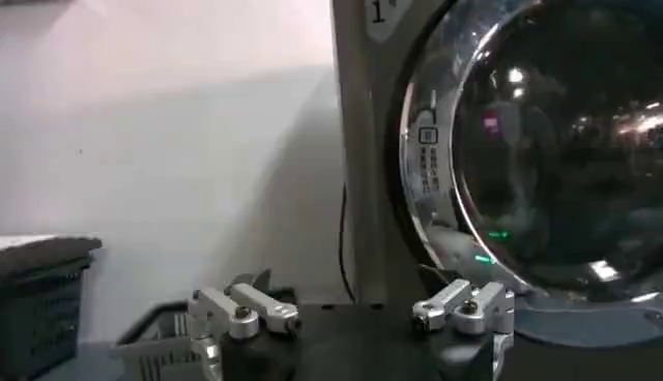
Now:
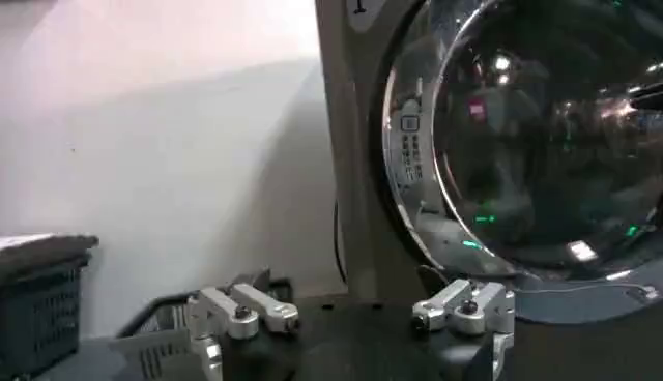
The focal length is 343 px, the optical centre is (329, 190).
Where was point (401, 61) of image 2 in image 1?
[420, 72]
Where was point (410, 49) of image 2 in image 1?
[429, 60]
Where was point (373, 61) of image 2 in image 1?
[390, 71]
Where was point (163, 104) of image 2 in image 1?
[171, 107]
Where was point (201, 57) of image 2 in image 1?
[211, 62]
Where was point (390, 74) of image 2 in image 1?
[408, 84]
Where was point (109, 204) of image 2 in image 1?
[113, 206]
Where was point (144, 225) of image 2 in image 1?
[148, 228]
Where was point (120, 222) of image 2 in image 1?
[124, 224]
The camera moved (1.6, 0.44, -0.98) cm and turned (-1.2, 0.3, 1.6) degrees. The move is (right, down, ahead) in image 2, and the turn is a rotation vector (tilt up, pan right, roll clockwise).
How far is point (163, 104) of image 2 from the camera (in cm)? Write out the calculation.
In image 1: (171, 107)
Lens distortion: small
Without the rotation = (171, 107) rotated by (1.2, -0.3, -1.6) degrees = (166, 104)
Shift in x = 166 - 163 = 3 px, too small to triangulate
Depth by eye: about 127.8 cm
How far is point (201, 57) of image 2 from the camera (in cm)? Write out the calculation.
In image 1: (211, 62)
Lens distortion: small
Without the rotation = (211, 62) rotated by (1.2, -0.3, -1.6) degrees = (204, 57)
Shift in x = 204 - 201 = 3 px, too small to triangulate
Depth by eye: about 125.6 cm
